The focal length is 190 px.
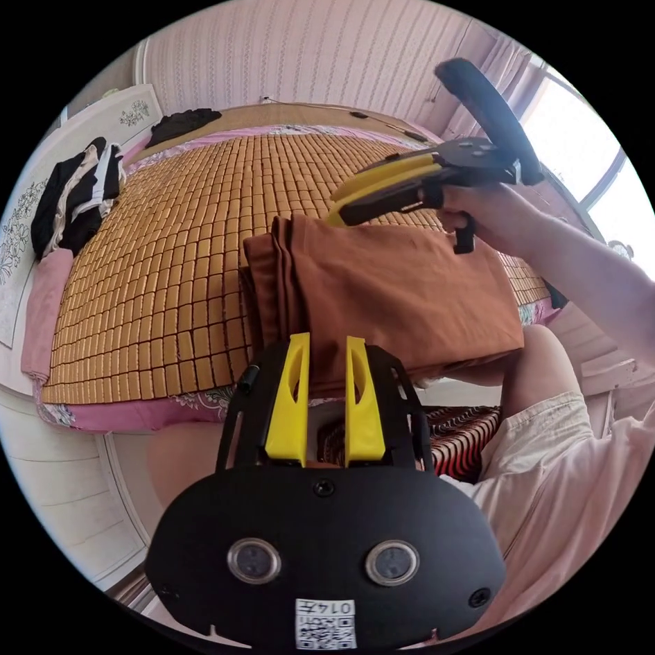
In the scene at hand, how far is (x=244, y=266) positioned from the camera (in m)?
0.302

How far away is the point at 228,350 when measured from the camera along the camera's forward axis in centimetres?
25.5

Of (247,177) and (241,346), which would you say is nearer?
(241,346)

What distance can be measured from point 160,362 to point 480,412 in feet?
2.058

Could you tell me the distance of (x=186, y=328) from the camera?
0.839 ft

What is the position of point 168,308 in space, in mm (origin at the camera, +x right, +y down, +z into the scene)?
(-263, -33, 261)

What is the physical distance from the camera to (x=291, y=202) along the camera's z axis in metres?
0.388

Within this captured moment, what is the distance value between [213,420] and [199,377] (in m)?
0.070

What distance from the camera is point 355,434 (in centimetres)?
6.5

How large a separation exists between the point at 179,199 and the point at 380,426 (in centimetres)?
62.8

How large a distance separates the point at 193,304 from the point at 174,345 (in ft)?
0.237

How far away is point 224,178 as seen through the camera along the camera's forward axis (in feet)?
1.319

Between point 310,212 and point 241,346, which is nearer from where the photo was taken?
point 241,346

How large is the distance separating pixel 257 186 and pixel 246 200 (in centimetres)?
6.9

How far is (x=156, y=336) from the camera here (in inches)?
9.53

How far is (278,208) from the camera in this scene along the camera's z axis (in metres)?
0.374

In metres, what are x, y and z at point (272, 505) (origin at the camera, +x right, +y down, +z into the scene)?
(-0.016, 0.049, 0.039)

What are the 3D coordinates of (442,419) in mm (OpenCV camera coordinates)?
(274, 217, 385)

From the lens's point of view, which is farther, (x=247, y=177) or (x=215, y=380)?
(x=247, y=177)

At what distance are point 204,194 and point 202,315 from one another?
1.167 feet

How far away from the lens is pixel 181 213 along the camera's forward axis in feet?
1.126
